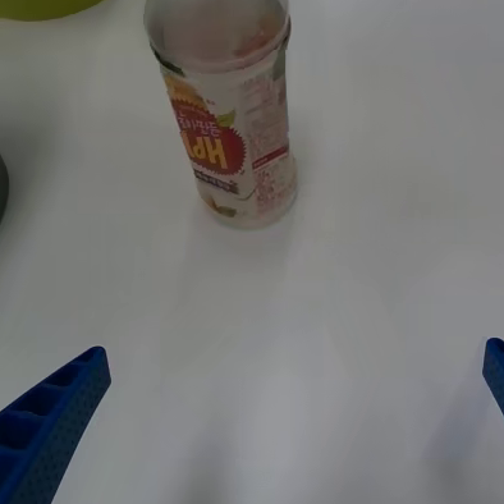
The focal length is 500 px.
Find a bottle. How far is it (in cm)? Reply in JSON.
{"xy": [223, 67], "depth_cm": 22.2}
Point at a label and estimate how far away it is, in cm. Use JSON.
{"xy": [228, 146], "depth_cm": 26.5}
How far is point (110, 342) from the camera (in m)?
0.305
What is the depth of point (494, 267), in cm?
32.8
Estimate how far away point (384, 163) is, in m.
0.372
